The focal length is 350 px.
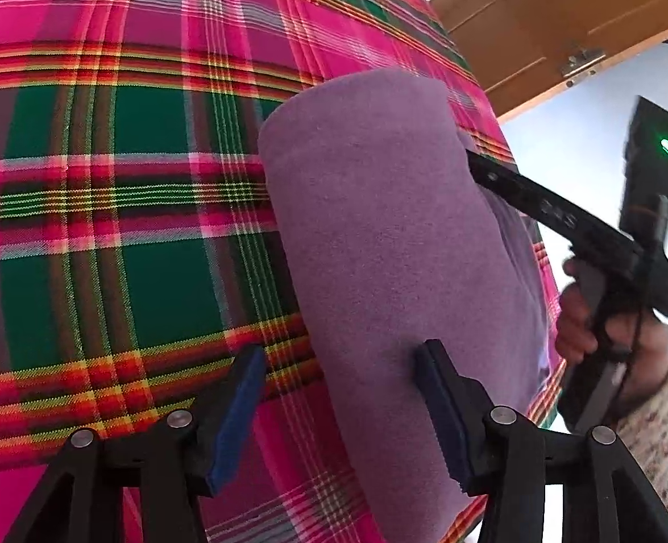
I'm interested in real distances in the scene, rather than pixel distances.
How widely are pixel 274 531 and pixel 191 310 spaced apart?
0.101m

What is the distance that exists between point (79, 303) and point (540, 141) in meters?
1.506

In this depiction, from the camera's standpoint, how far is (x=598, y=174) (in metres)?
0.978

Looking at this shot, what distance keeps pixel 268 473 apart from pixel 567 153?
56.14 inches

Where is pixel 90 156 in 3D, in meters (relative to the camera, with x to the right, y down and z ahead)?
(-0.101, -0.047, 0.114)

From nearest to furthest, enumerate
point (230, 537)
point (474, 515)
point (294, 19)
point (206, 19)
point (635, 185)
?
point (230, 537)
point (635, 185)
point (206, 19)
point (474, 515)
point (294, 19)

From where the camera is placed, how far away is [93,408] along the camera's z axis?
9.5 cm

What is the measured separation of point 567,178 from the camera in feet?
3.547

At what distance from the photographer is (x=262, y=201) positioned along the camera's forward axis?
0.537 ft

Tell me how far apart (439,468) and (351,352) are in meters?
0.062

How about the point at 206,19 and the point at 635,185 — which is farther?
the point at 206,19

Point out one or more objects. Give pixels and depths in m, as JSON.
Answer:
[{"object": "plaid bed", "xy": [63, 186], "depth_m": 0.104}, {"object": "folded purple garment", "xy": [393, 266], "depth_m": 0.133}]

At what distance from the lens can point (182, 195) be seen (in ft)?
0.454

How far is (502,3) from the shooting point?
3.455 feet

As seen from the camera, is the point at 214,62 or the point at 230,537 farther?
the point at 214,62

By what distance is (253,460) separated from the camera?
12.6cm

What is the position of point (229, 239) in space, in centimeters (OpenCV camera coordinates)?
(-4.6, -1.4, 14.8)

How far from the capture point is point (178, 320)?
0.410ft
